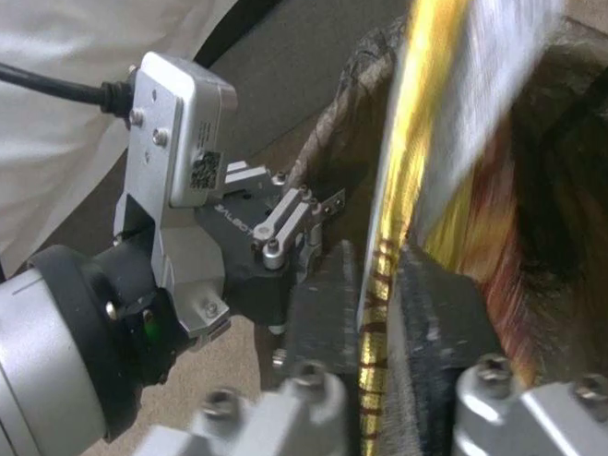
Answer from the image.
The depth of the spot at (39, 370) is 8.0 inches.
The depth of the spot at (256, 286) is 10.0 inches.
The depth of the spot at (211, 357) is 28.9 inches.
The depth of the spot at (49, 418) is 8.1 inches.
